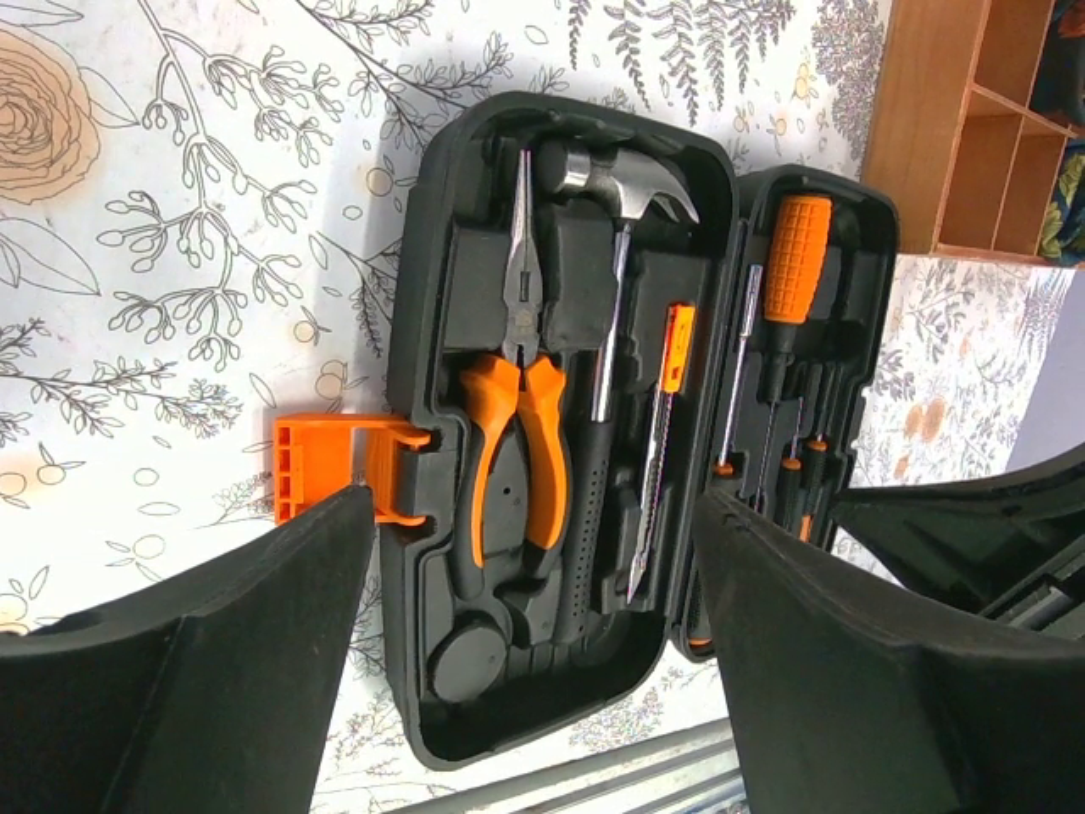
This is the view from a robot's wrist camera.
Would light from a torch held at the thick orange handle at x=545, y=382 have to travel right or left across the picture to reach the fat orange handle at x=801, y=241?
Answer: Right
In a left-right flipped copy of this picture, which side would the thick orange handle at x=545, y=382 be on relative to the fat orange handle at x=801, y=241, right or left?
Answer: Right
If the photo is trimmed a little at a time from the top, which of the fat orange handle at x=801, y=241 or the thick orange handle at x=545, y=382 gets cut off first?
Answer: The fat orange handle
